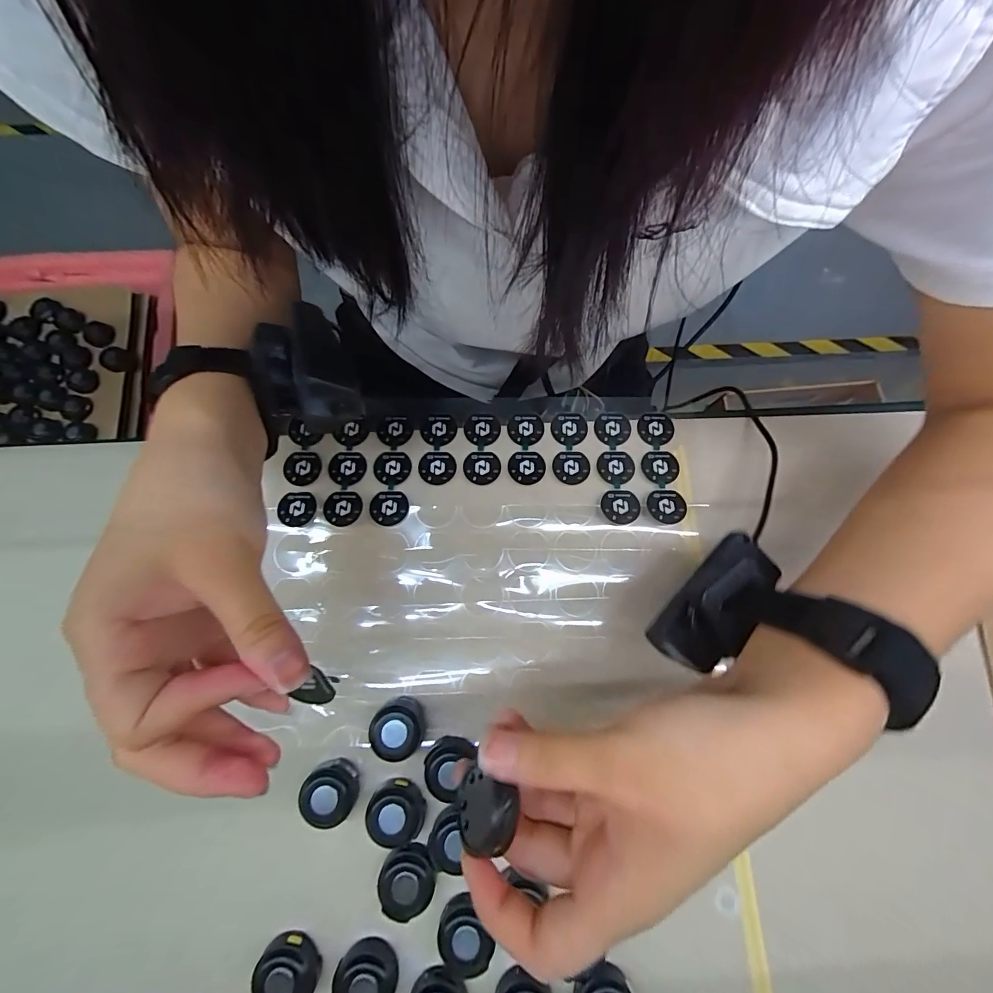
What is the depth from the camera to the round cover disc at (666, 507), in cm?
27.1
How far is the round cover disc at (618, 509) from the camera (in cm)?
27.0
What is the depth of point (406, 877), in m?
0.22
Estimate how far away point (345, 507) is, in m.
0.27
